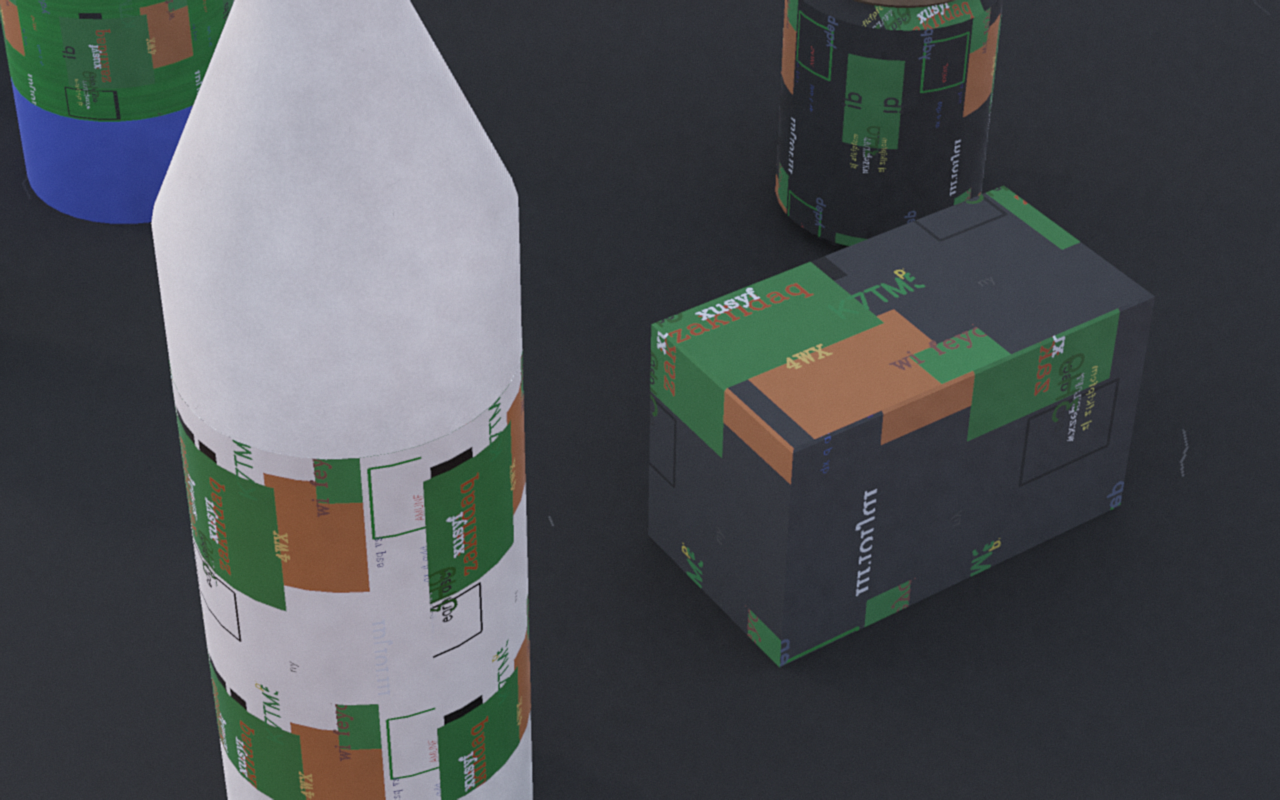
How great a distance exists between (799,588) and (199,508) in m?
0.18

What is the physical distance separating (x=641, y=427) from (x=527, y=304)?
71 mm

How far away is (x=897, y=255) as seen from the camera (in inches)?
28.04

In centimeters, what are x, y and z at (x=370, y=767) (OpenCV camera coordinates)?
(-6.1, 8.4, 58.6)

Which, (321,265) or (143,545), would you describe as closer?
(321,265)

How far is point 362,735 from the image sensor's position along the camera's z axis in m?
0.58

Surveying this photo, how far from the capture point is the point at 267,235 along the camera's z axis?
503 millimetres

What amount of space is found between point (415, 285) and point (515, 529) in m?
0.09

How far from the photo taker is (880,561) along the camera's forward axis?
0.69 metres

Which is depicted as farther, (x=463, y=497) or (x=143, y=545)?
(x=143, y=545)

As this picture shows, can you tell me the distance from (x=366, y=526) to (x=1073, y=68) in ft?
1.56

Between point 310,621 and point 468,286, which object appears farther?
point 310,621

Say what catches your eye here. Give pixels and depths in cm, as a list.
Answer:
- box [892, 419]: 66.2 cm

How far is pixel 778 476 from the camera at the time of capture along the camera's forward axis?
0.66 m

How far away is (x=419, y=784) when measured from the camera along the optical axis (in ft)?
1.95

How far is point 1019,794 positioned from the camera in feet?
2.17

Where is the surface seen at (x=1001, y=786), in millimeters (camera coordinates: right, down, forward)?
(93, 99, 662)

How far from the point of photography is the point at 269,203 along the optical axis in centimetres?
50.1
